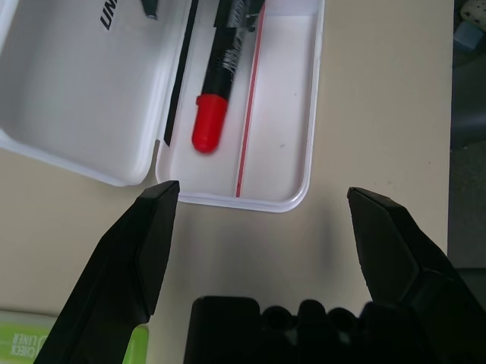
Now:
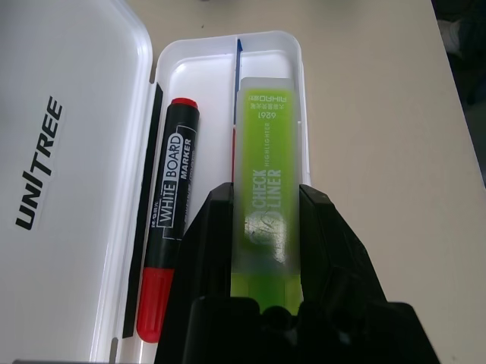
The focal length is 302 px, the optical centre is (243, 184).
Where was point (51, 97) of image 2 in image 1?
out of view
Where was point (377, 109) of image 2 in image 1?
[409, 19]
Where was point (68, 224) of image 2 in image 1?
[131, 46]
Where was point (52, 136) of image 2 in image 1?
out of view
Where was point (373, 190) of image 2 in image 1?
[387, 86]
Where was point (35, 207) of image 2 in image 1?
[111, 15]
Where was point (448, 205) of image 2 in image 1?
[448, 108]
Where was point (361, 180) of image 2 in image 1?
[379, 77]
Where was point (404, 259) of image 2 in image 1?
[399, 144]
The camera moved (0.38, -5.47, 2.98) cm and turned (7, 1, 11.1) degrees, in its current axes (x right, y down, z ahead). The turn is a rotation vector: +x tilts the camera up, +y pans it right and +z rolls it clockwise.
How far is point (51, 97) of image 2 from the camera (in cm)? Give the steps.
Match in image 1: out of view, so can't triangulate
Depth by eye ≈ 12.2 cm
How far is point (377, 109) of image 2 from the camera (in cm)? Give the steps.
Match in image 1: (409, 19)
Lens distortion: small
With the camera's turn undone = (409, 19) rotated by (-7, -1, -11.1) degrees = (363, 39)
Parallax in y = 39 − 109 = -70 px
Pixels from centre = 39 − 184 = -145 px
Depth = (focal length × move down − pixels from centre × move ahead) / parallax = (302 × (-5.47) − (-145) × 2.98) / (-70) = (-1651.94 − (-432.1)) / (-70) = -1219.84 / (-70) = 17.4 cm
